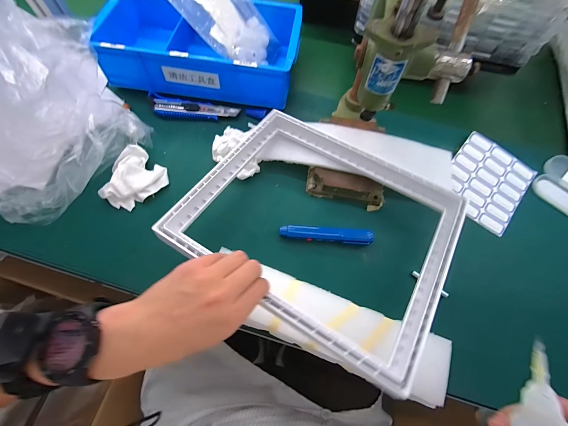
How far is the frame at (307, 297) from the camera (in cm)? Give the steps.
Edge pixels: (154, 224), (411, 383)
Physical span parallel to the image plane ≈ 39.8 cm
Span in the image = √((411 - 154)² + (383 - 224)²) = 302 px
Focal length ≈ 280 px
Depth = focal length · physical span / span in the image = 280 · 39.8 / 302 = 36.9 cm
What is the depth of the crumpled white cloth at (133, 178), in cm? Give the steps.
Edge pixels: (148, 154), (110, 204)
Physical span parallel to the image plane ≈ 10.4 cm
Span in the image = √((148 - 110)² + (204 - 154)²) = 63 px
Depth = focal length · physical span / span in the image = 280 · 10.4 / 63 = 46.2 cm
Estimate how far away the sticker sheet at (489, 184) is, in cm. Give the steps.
Edge pixels: (452, 158), (519, 204)
Physical span parallel to the image plane ≈ 14.1 cm
Span in the image = √((519 - 452)² + (204 - 158)²) = 81 px
Depth = focal length · physical span / span in the image = 280 · 14.1 / 81 = 48.7 cm
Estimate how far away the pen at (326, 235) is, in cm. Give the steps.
Edge pixels: (279, 231), (374, 238)
Physical span parallel to the image plane ≈ 15.3 cm
Span in the image = √((374 - 279)² + (238 - 231)²) = 95 px
Depth = focal length · physical span / span in the image = 280 · 15.3 / 95 = 45.1 cm
